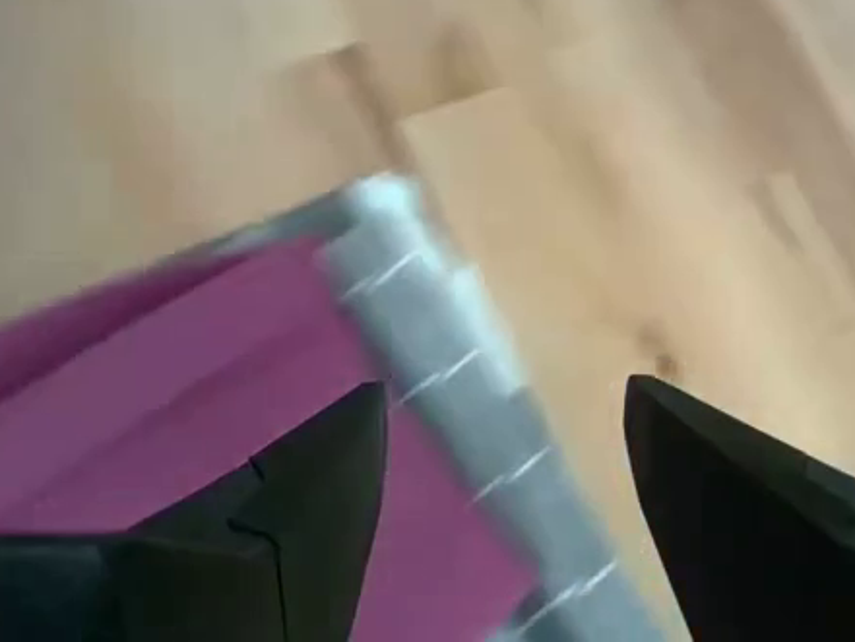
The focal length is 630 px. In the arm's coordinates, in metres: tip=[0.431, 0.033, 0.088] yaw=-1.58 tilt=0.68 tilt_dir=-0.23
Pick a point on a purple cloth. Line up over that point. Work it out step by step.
Purple cloth: pixel (47, 429)
Spot straight below the gripper: (448, 447)
Gap right in the picture ≈ -0.104 m
Gap up in the picture ≈ 0.001 m
Picture right, in the arm's axes = (cos(yaw), sin(yaw)) = (cos(-1.58), sin(-1.58)) = (-0.009, -1.000)
Picture up, in the arm's axes = (-sin(yaw), cos(yaw)) = (1.000, -0.009)
Move = gap right × picture right + gap up × picture up = -0.104 × (-0.009, -1.000) + 0.001 × (1.000, -0.009) = (0.002, 0.104) m
New position = tip + move = (0.431, 0.033) + (0.002, 0.104) = (0.433, 0.137) m
Length of the move = √(0.002² + 0.104²) = 0.104 m
Lined up before the move (within 0.02 m)? 0.104 ≥ 0.02, so no
